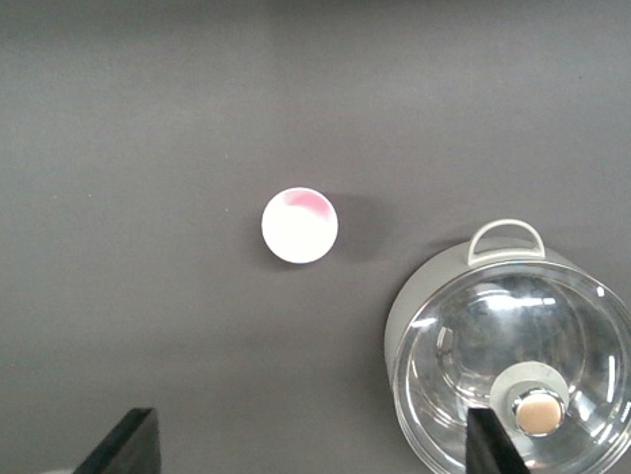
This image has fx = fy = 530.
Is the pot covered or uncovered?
Covered with its lid
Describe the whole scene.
A plain grey surface is seen from above, with a small round white object with a pink patch near the middle. A light-coloured pot with a loop handle and a clear lid topped by a tan knob sits at the lower right. Dark gripper fingers poke in along the bottom edge.
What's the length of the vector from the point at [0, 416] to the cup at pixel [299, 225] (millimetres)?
Around 455mm.
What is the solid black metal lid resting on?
The lid isn't solid black metal; it's a clear see-through one, and it rests on a light-coloured pot.
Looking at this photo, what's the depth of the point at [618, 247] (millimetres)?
Somewhere near 581mm.
